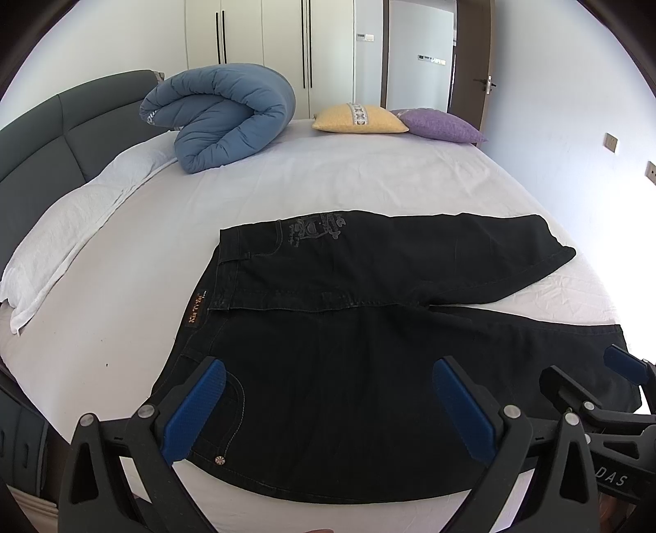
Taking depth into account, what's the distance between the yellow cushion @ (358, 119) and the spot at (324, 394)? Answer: Roughly 1.157 m
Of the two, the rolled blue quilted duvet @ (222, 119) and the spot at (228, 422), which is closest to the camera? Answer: The spot at (228, 422)
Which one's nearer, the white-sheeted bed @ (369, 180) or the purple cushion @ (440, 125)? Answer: The white-sheeted bed
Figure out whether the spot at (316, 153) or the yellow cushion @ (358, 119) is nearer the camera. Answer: The spot at (316, 153)
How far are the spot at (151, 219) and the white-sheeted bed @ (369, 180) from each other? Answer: Roughly 0.606 m
